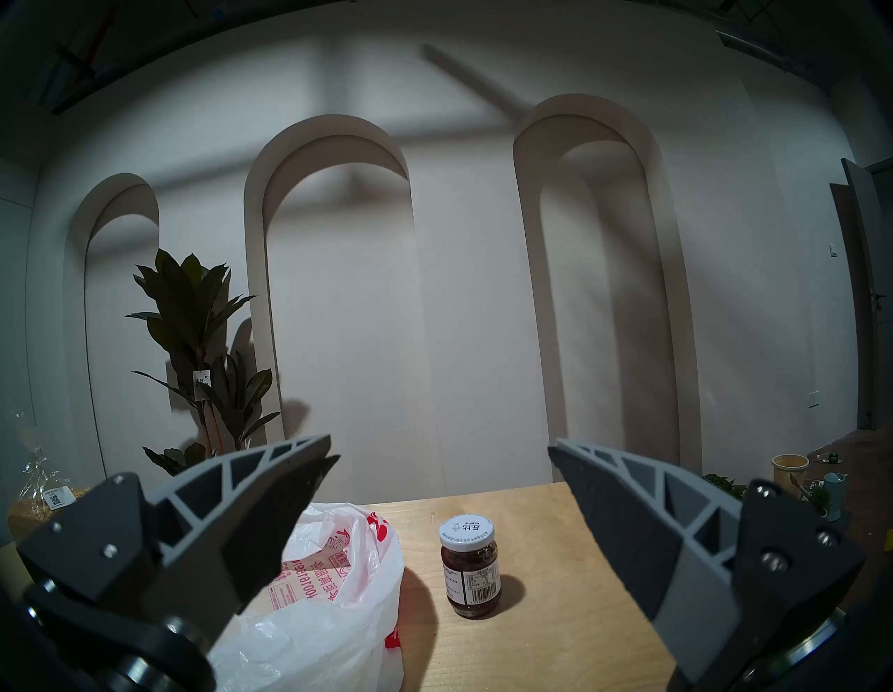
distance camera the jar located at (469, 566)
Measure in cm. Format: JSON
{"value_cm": 30.7}
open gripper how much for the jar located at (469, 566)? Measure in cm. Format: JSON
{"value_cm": 5.4}
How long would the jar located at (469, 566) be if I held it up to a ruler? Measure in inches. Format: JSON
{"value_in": 4.1}
